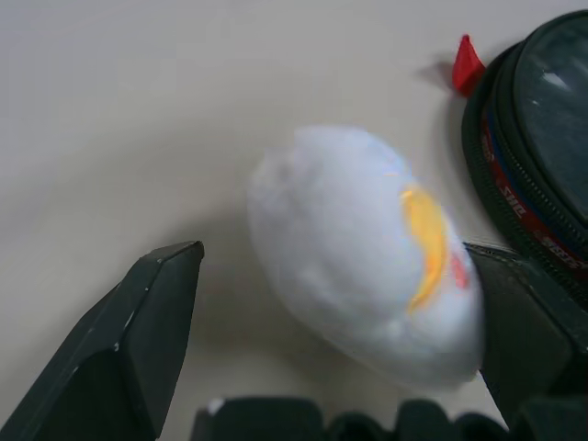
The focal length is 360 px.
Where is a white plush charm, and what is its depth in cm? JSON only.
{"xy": [357, 248], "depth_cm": 6.8}
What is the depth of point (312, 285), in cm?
7.1
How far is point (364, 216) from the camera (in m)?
0.069
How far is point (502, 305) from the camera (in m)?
0.074
